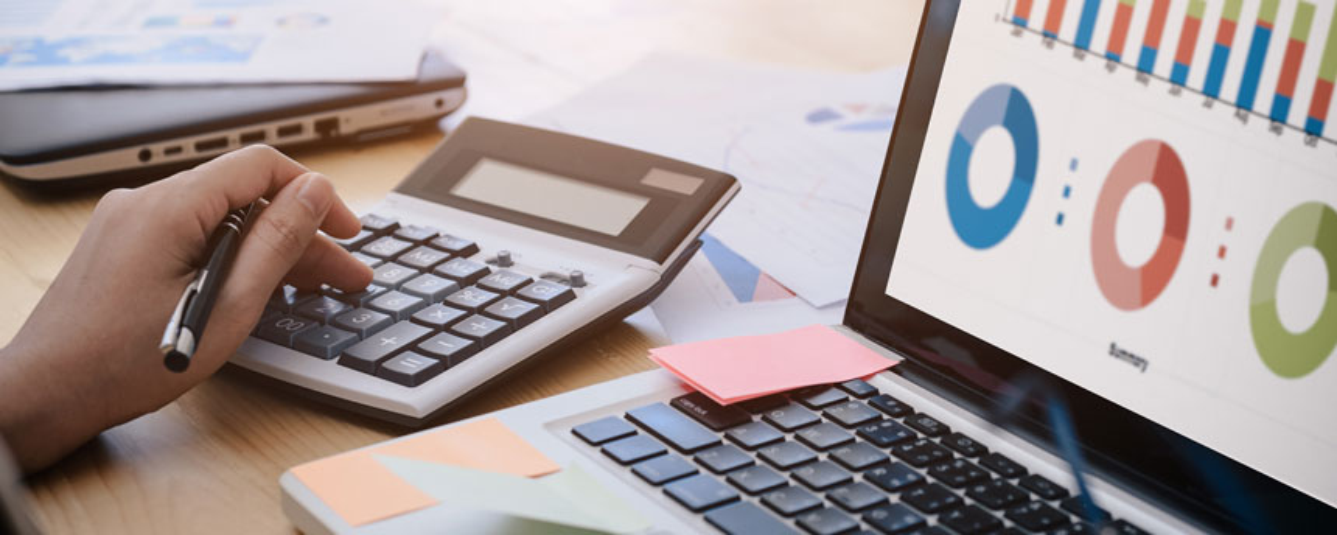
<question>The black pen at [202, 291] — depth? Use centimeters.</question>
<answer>around 65.0 cm</answer>
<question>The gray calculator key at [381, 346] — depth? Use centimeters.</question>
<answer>around 67.9 cm</answer>
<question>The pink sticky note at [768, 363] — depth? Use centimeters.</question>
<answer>around 68.2 cm</answer>
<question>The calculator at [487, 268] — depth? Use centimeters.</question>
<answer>around 73.4 cm</answer>
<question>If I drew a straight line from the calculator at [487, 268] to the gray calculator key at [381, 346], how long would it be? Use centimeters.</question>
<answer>around 7.0 cm</answer>
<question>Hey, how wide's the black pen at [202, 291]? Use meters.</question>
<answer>around 0.011 m</answer>
